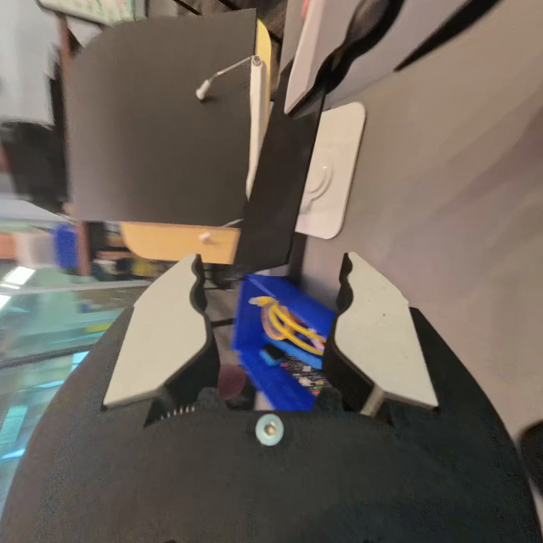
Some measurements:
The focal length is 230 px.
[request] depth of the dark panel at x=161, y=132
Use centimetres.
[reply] about 34.5 centimetres
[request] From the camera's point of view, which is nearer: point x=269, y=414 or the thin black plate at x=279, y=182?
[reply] point x=269, y=414
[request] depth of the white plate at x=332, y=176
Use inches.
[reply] about 16.4 inches
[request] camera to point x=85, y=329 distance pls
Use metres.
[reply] about 4.569 metres
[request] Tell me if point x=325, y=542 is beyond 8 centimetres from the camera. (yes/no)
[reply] no
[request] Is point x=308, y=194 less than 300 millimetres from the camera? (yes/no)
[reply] no
